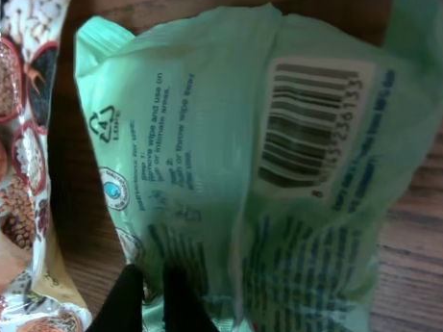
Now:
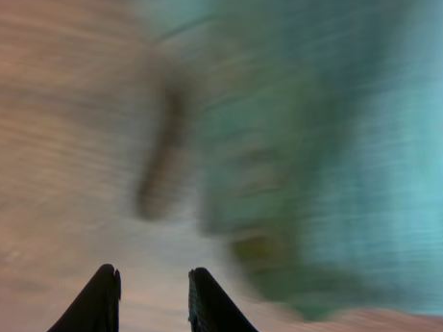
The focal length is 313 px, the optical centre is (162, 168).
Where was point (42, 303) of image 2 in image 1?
out of view
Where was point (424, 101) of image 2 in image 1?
out of view
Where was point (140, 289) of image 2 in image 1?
out of view
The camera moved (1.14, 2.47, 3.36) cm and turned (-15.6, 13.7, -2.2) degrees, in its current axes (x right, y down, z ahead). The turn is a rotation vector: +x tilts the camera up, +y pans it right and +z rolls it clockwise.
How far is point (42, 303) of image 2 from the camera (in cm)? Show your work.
Same point in image 1: out of view, so can't triangulate
Estimated depth ≈ 16.0 cm
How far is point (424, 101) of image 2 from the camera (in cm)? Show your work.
Same point in image 1: out of view, so can't triangulate
Estimated depth ≈ 6.5 cm
